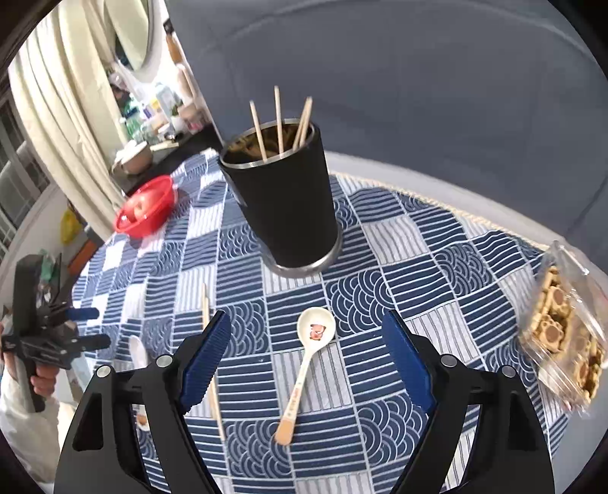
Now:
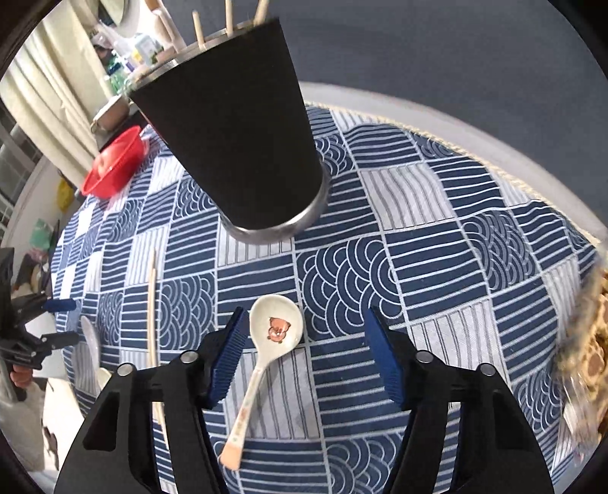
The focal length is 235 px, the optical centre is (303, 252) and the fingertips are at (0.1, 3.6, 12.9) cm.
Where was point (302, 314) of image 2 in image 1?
[333, 320]
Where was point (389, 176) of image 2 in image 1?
[383, 227]
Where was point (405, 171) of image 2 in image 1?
[394, 223]
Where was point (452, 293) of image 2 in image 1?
[429, 299]
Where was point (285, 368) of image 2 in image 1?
[323, 357]
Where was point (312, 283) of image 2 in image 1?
[337, 300]
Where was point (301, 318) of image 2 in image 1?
[333, 323]
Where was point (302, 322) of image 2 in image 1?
[333, 325]
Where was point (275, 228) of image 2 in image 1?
[308, 266]
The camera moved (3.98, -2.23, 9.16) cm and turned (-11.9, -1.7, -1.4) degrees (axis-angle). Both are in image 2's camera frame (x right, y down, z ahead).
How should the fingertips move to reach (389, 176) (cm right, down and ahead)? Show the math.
Same point in image 1: (383, 227)
Lens distortion: small
Corrected for the turn = (383, 227) rotated by (11.9, 1.7, 1.4) degrees = (396, 177)
Shift in x = 396 - 389 = 7 px, too small to triangulate
Depth by eye ≈ 20.7 cm
Right of the camera ≈ 8.3 cm
Down from the camera ≈ -7.4 cm
From the fingertips = (right, down, depth) - fingertips = (8.3, -7.4, 20.7) - (0.1, 3.6, 12.9) = (8.2, -11.0, 7.8) cm
If I closed now, would that point be between the fingertips? no
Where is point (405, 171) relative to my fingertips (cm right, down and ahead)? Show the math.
Same point in image 1: (394, 223)
Lens distortion: too large to triangulate
Depth by eye ≈ 20.5 cm
Right of the camera ≈ 10.1 cm
Down from the camera ≈ -7.9 cm
From the fingertips = (right, down, depth) - fingertips = (10.1, -7.9, 20.5) - (0.1, 3.6, 12.9) = (10.0, -11.5, 7.6) cm
If I closed now, would that point be between the fingertips? no
